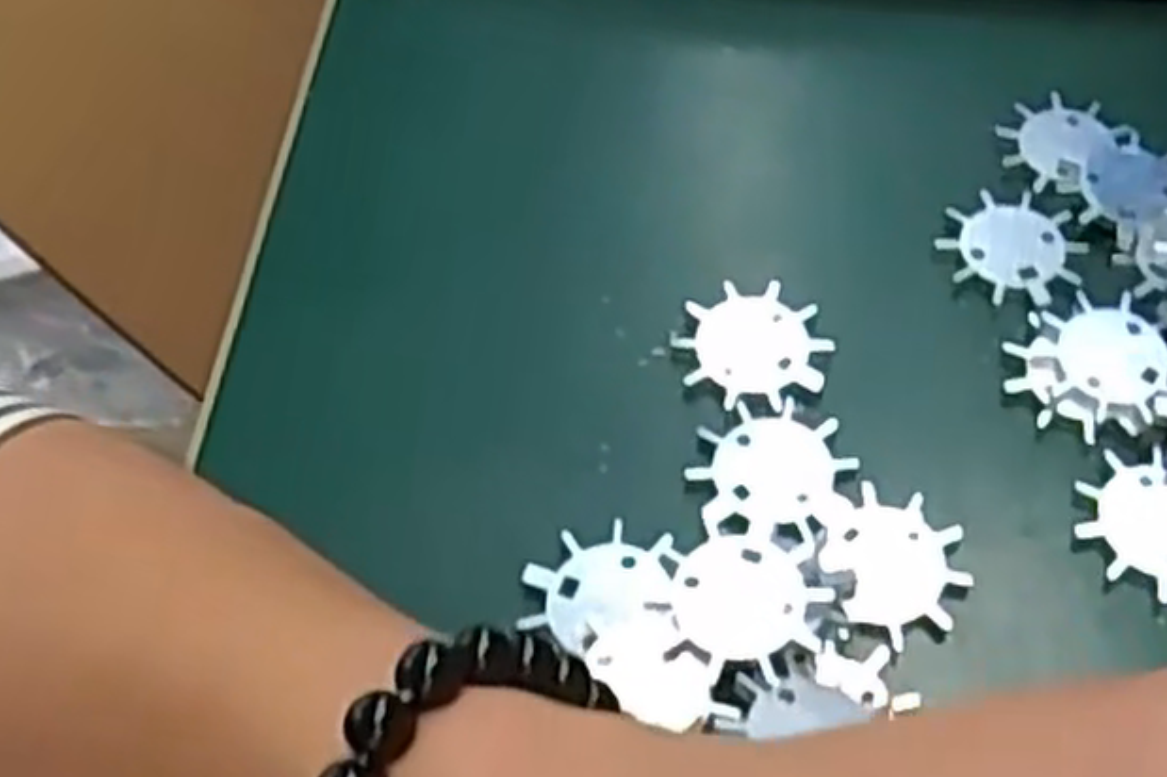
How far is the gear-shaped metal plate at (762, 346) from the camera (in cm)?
36.3
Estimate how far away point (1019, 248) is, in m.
0.39
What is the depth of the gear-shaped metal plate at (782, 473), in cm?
34.0
